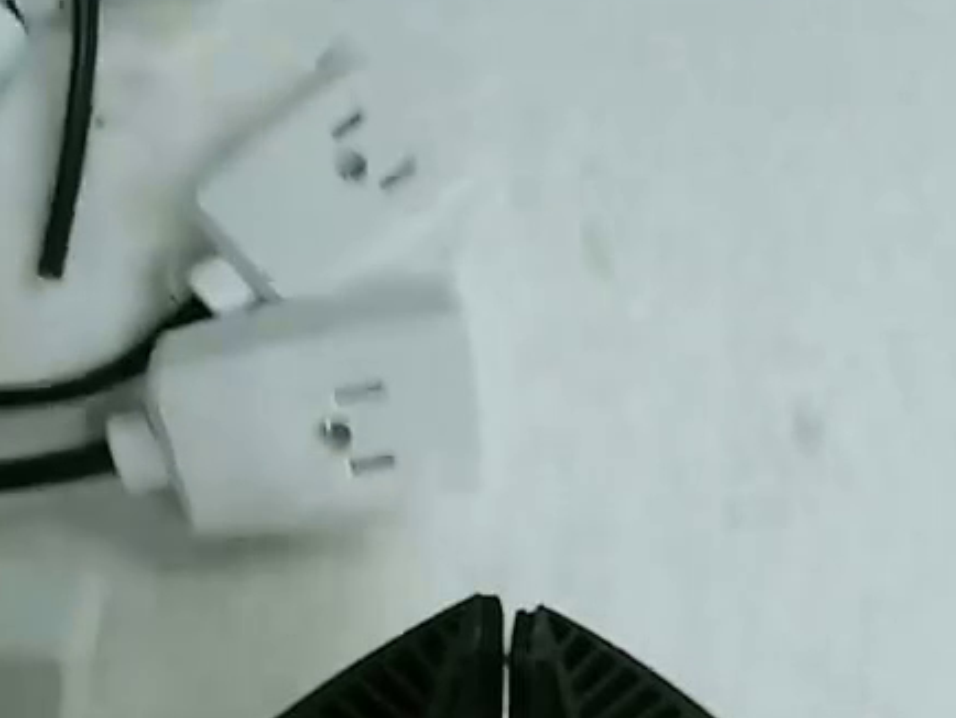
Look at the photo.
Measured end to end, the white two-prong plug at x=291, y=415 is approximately 5.2 centimeters.
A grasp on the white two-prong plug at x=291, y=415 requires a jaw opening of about 3.4 centimeters.
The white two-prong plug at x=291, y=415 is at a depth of 14.1 centimeters.
